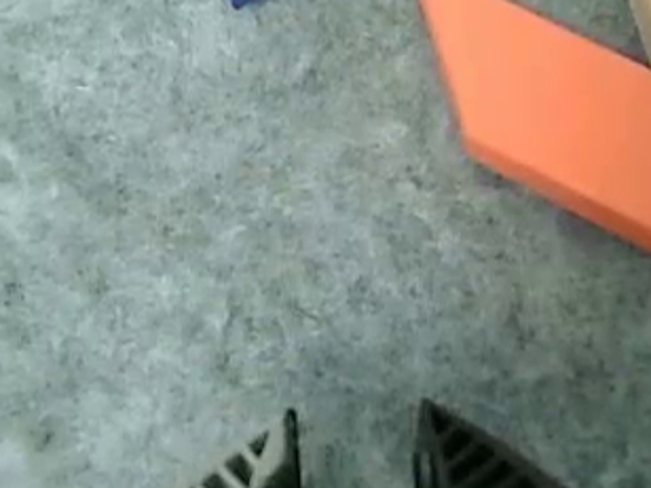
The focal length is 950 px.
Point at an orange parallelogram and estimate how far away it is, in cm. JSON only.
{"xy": [580, 127], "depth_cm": 15.5}
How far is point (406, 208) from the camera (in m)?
0.162
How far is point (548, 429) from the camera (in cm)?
15.1
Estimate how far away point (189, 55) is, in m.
0.172
